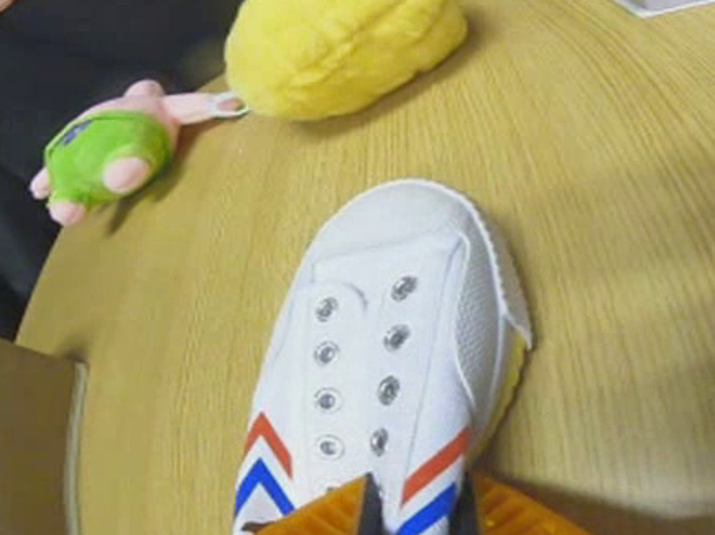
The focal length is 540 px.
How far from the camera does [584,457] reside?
12.7 cm

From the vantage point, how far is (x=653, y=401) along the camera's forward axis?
123 mm

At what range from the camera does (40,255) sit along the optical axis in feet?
3.02

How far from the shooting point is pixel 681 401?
4.67 inches

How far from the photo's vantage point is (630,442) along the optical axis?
0.12 m

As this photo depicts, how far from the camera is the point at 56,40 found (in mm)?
610

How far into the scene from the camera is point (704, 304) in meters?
0.13

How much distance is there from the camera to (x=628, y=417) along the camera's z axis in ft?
0.41
